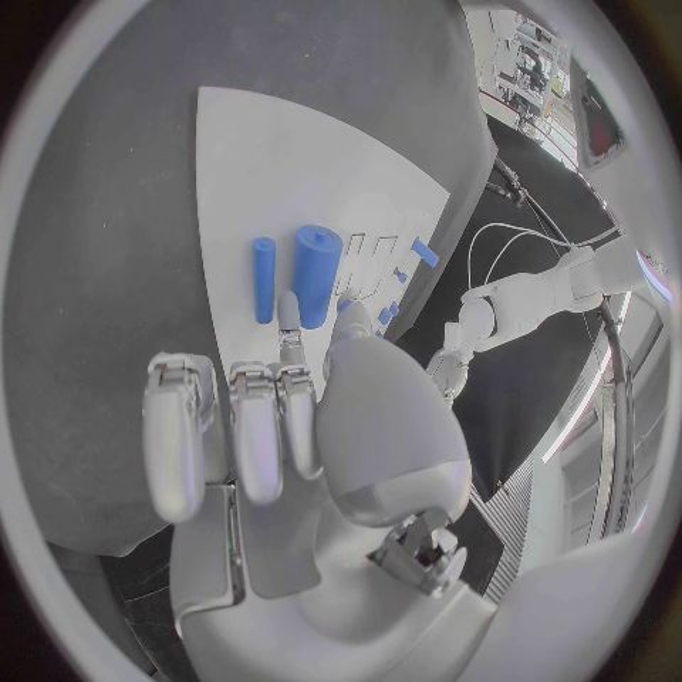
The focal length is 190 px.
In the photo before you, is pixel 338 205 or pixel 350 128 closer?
pixel 350 128

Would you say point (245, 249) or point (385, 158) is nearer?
point (245, 249)

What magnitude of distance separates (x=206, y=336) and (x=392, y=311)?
1.065 feet

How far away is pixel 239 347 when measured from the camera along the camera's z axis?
0.15 m

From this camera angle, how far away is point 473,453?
33.84 inches

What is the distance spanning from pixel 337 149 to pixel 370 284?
138mm

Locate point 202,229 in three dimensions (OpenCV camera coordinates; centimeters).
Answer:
(-7.1, -4.8, 8.2)

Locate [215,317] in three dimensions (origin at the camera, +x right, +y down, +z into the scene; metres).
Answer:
(-0.083, -0.013, 0.118)

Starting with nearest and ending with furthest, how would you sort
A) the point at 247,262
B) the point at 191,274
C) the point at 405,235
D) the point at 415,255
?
the point at 191,274 < the point at 247,262 < the point at 405,235 < the point at 415,255

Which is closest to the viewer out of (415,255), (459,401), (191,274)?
(191,274)

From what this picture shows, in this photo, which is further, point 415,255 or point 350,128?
point 415,255

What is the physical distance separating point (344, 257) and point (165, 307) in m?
0.15

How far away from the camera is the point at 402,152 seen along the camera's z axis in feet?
0.49

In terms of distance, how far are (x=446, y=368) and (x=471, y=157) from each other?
0.37 meters

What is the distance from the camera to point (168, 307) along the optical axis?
0.09m

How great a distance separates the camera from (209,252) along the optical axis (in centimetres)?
9.2

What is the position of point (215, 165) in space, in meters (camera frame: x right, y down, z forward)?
(-0.058, -0.069, 0.068)

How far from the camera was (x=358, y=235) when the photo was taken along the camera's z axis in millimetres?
167

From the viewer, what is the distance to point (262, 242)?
10.7 cm

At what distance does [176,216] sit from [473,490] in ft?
4.60

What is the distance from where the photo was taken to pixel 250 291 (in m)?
0.13

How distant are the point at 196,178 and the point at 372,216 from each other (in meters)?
0.16

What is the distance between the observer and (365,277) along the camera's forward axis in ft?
0.71
